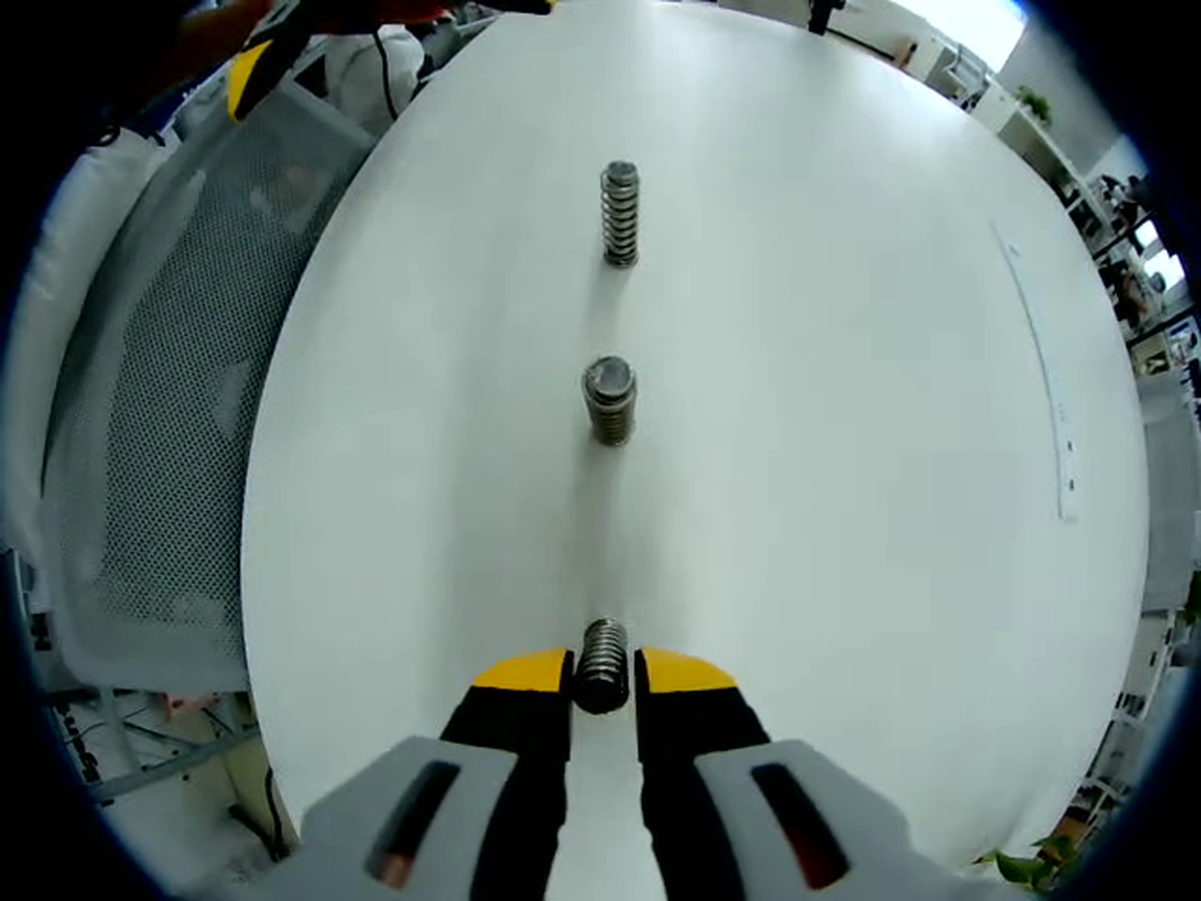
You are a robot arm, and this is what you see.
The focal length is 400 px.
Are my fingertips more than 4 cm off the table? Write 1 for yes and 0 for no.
0.
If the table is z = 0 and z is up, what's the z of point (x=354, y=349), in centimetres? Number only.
0.0
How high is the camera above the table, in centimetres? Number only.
15.7
